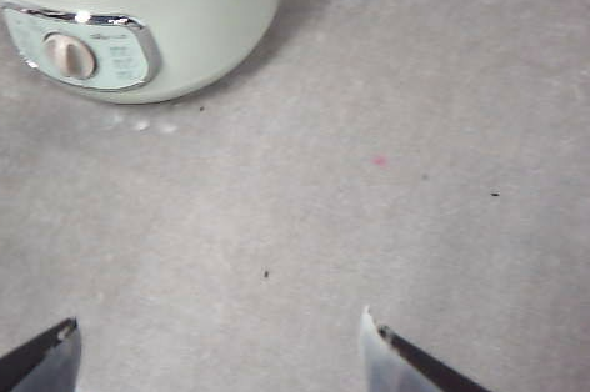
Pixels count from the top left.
**Question:** what's the forward distance to the pot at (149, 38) from the fingertips along the gripper's axis
Report lengths in cm. Answer in JSON.
**Answer:** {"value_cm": 32.0}

**Question:** Would the gripper have to move left or right to meet the pot? Answer in JSON.
**Answer:** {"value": "left"}

**Question:** How much higher or lower than the tool line is the pot, as seen by the wrist camera? Report lengths in cm. Answer in JSON. Count down as positive.
**Answer:** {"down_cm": -5.0}

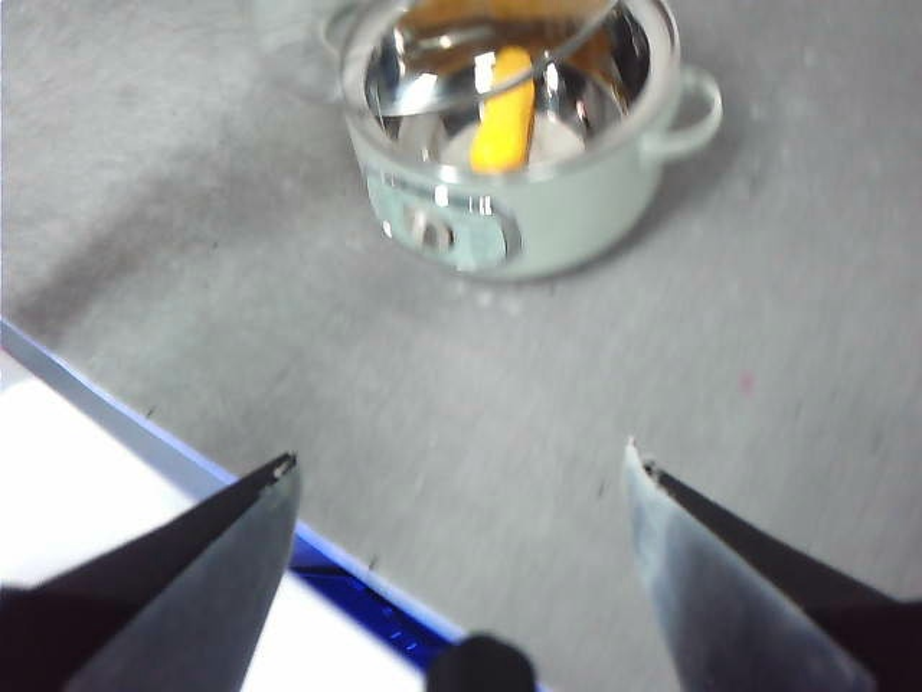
**Question:** what's the forward distance to the yellow corn from the fingertips along the gripper's axis
Report lengths in cm. Answer in JSON.
**Answer:** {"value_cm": 41.1}

**Question:** Would the gripper have to move left or right to meet the yellow corn? Answer in JSON.
**Answer:** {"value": "right"}

**Question:** How much higher or lower than the tool line is the yellow corn, as seen by the wrist camera? Report lengths in cm. Answer in JSON. Use signs: + is down.
**Answer:** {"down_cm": -4.3}

